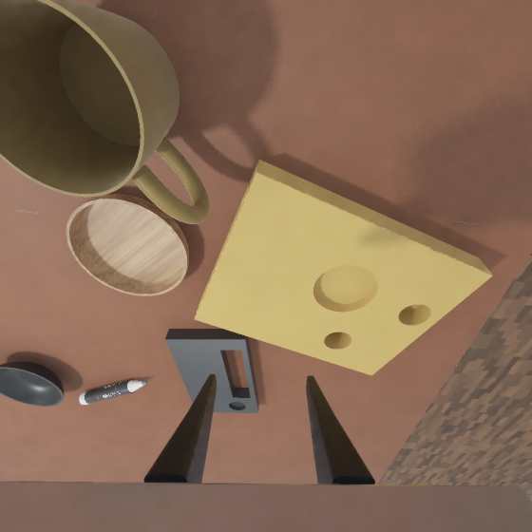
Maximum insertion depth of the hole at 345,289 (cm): 0.8 cm
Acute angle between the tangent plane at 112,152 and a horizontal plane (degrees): 85°
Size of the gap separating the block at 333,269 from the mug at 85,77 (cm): 2.1 cm
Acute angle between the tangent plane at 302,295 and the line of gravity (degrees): 90°
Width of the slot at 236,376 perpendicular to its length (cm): 2.1 cm
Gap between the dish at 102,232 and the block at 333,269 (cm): 2.0 cm
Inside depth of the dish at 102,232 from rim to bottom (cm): 1.2 cm
